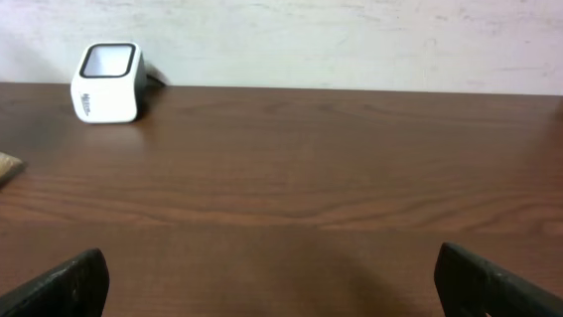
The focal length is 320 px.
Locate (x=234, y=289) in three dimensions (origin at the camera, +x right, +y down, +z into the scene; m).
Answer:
(-0.037, 0.103, 0.250)

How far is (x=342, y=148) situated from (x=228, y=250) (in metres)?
0.215

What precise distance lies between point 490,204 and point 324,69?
33.8 centimetres

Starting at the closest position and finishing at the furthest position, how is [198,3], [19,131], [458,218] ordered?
[458,218] < [19,131] < [198,3]

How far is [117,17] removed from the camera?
0.513 m

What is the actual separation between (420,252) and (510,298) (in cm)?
23.8

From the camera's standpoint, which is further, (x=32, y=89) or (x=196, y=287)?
(x=32, y=89)

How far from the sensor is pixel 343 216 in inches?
12.72

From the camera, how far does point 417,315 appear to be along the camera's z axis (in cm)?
24.1

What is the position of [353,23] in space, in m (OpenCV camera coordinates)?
(0.118, -0.221, 0.533)

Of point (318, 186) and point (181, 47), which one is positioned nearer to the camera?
point (318, 186)

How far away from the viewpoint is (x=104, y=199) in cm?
32.8

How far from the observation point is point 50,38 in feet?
1.729

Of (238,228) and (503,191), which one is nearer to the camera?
(238,228)

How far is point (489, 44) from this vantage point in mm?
558

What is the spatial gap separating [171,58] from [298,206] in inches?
14.87

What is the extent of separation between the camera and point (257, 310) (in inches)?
9.34

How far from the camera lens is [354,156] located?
16.26 inches

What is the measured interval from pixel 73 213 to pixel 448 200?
0.388 m

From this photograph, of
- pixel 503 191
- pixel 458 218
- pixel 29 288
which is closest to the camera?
pixel 29 288

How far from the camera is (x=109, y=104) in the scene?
43.8 cm

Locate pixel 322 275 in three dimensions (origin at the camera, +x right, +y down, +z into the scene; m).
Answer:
(0.033, 0.096, 0.266)

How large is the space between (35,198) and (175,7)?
1.151 feet
